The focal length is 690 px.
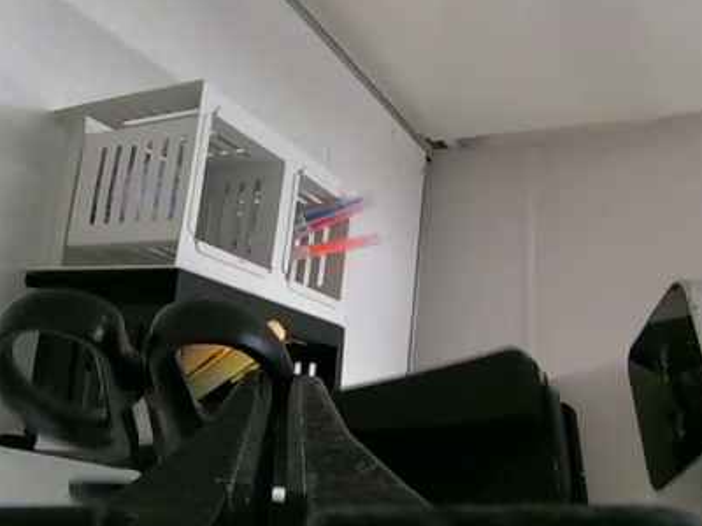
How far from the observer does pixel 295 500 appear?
7.8cm

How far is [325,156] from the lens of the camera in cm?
76.0

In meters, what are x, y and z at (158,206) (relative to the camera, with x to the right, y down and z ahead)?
(-0.109, -0.032, 0.388)

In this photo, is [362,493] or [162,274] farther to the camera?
[162,274]

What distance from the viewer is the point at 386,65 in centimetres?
85.0

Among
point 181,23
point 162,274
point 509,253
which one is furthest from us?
point 509,253

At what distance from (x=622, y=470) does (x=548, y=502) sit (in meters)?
0.024

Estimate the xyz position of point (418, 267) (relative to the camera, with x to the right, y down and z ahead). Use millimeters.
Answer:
(96, 8, 1002)

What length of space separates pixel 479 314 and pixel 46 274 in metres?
0.709

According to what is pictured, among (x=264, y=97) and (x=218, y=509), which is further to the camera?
(x=264, y=97)

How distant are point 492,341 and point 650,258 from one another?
23.3cm

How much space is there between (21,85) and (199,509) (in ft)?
1.390

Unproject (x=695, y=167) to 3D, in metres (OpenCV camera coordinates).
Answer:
(0.444, -0.122, 0.917)

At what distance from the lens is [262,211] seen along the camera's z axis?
0.450 metres

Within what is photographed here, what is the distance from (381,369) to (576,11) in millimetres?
455

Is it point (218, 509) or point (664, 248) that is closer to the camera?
point (218, 509)

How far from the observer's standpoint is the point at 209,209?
47.3 centimetres

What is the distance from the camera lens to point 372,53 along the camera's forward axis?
0.827 m

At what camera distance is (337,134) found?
78.7cm

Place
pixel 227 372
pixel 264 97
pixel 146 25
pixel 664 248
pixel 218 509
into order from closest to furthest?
pixel 218 509
pixel 227 372
pixel 146 25
pixel 264 97
pixel 664 248

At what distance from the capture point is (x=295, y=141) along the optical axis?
2.316ft

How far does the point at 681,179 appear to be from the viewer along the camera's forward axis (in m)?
0.923

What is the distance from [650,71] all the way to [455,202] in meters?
0.345
